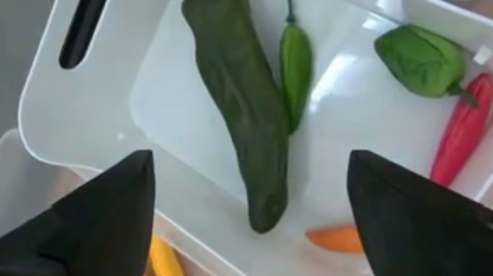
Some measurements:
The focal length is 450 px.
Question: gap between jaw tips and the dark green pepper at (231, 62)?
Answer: about 117 millimetres

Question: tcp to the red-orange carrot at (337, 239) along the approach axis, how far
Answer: about 95 millimetres

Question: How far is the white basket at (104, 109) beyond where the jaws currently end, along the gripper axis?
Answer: about 149 millimetres

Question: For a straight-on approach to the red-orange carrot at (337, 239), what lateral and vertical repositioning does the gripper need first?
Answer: 55 millimetres right, 93 millimetres down

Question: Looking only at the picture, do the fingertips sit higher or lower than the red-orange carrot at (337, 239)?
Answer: higher

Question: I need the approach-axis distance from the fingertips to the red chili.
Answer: about 88 millimetres

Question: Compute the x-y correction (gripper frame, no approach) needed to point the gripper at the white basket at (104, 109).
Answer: 72 millimetres left, 43 millimetres down

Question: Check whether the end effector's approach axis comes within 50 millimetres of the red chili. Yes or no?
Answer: no

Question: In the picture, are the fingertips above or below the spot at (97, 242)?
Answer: above

